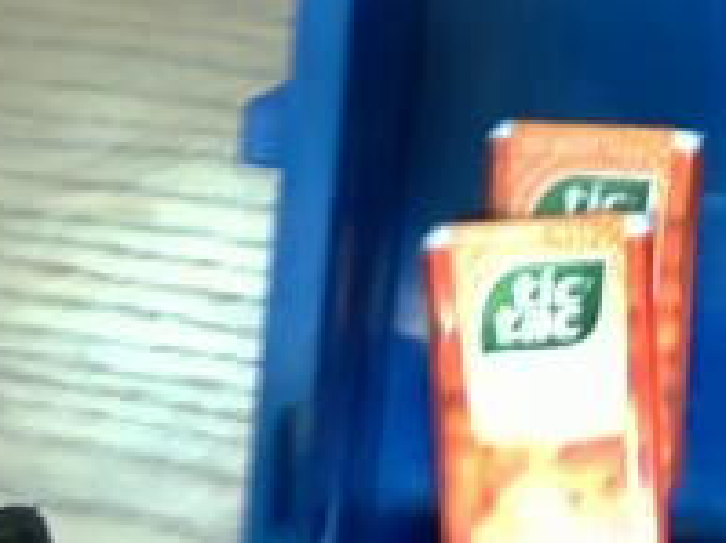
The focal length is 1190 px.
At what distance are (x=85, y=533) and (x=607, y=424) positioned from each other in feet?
0.350

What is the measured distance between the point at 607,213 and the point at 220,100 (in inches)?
3.34

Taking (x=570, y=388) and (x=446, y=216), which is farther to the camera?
(x=446, y=216)

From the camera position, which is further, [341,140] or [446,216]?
[446,216]

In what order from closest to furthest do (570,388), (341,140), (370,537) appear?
(341,140) → (570,388) → (370,537)

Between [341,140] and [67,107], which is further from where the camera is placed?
[67,107]

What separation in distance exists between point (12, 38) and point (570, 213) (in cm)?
11.9

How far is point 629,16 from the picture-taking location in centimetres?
22.1

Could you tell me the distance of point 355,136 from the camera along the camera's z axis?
15.8 cm

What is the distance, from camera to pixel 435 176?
0.740ft

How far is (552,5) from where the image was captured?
0.223 meters

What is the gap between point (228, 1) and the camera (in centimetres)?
23.3

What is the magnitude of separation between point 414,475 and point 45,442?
0.233 feet

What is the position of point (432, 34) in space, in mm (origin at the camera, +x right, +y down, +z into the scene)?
(14, -46, 225)

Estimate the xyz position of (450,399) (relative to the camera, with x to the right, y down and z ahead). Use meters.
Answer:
(0.014, 0.020, 0.190)

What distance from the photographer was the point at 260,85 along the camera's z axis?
0.764ft

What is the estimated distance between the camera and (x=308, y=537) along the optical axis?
0.521 ft

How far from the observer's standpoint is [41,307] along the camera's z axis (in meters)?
0.238

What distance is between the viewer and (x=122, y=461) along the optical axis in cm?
23.6

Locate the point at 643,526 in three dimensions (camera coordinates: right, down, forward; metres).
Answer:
(0.044, 0.040, 0.186)

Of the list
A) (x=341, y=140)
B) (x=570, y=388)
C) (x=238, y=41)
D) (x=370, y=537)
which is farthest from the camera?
(x=238, y=41)

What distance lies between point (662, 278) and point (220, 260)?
0.288 ft

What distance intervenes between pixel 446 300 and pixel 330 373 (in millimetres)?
37
